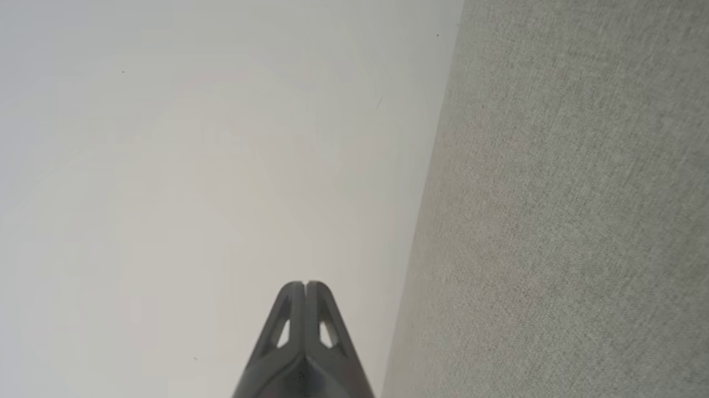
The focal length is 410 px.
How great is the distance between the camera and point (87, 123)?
1.724ft

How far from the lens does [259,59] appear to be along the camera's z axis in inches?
21.19

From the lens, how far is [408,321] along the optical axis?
429 millimetres

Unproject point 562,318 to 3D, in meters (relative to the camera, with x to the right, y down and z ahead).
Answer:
(0.096, 0.056, 0.201)

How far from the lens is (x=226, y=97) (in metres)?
0.550

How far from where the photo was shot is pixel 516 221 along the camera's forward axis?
24.0cm

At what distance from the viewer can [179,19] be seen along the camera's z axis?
503 millimetres

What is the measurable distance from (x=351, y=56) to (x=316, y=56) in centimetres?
4.6

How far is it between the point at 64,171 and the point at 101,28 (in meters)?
0.206

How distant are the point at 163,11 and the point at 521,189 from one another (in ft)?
1.560

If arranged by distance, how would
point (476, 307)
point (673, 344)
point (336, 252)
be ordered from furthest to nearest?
point (336, 252), point (476, 307), point (673, 344)

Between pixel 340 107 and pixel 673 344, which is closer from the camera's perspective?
pixel 673 344

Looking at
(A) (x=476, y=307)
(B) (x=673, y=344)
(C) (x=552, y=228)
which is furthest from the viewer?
(A) (x=476, y=307)

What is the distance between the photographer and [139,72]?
1.693ft

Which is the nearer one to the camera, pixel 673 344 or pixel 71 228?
pixel 673 344

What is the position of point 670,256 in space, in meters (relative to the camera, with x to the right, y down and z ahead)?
(0.107, 0.020, 0.152)

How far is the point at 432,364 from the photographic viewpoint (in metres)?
0.353

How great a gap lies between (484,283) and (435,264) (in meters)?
0.088

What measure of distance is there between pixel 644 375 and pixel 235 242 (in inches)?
21.99

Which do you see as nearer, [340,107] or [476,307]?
[476,307]

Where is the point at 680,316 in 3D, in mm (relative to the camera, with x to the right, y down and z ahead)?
(108, 40, 148)

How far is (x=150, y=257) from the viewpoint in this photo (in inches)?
24.28

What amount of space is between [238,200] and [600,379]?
0.518 meters
